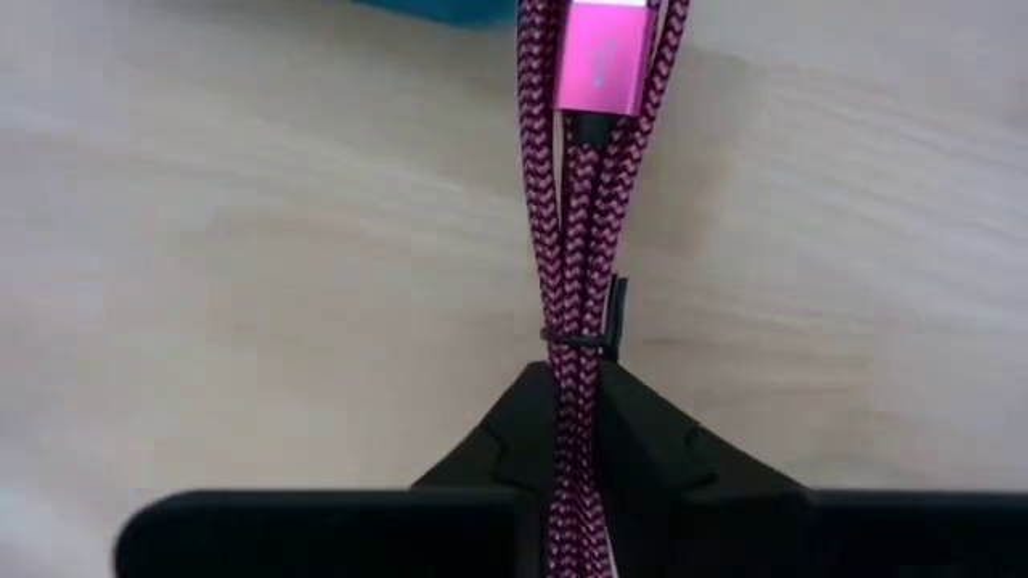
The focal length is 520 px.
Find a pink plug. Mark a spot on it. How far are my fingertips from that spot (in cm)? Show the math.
Where the fingertips would meet: at (566, 382), depth: about 10.9 cm
Pink plug: at (607, 56), depth: about 8.8 cm
Forward = object depth - fingertip depth = 8.8 - 10.9 = -2.1 cm
Right of the fingertips: about 0.5 cm
Down from the fingertips: about -5.9 cm
Distance = sqrt(forward^2 + right^2 + down^2) = sqrt((-2.1)^2 + 0.5^2 + (-5.9)^2) = 6.3 cm
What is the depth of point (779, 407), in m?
0.128
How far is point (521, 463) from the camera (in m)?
0.064
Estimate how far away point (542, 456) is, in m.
0.066
